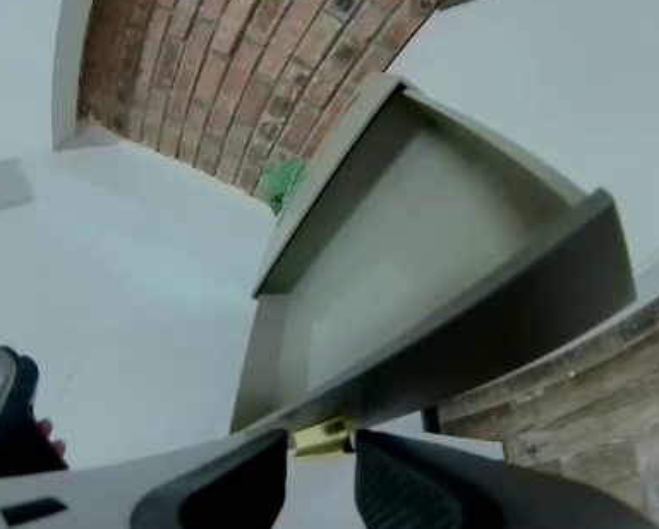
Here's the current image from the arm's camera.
Query: Where along the depth axis is point (242, 291), counting from the camera?
1) 58.9cm 2) 98.0cm 3) 35.4cm
Result: 1)
Query: Estimate depth: point (225, 114).
1) 16.3cm 2) 56.5cm 3) 8.7cm 4) 30.3cm
Result: 2)
Query: How far apart, point to point, are point (340, 95) and point (175, 328)?
1) 251.2cm 2) 62.9cm 3) 125.7cm 4) 31.5cm
Result: 2)
Query: What distance is point (292, 91) from the camera at?
1) 53.2cm 2) 24.2cm
Result: 1)
